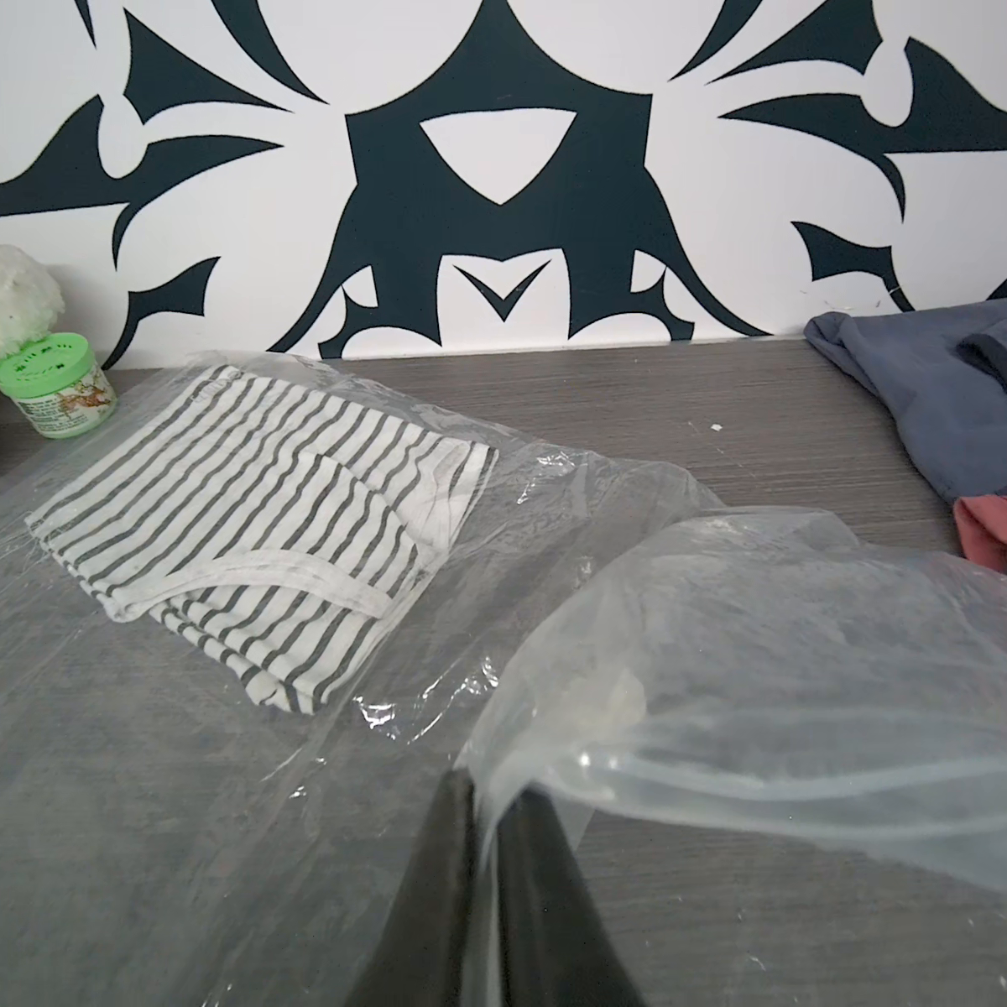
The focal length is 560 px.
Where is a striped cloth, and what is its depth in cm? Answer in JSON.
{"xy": [265, 522], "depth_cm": 37.5}
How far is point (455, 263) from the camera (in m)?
0.488
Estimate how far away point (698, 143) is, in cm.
43.8
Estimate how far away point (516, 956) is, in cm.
6.3
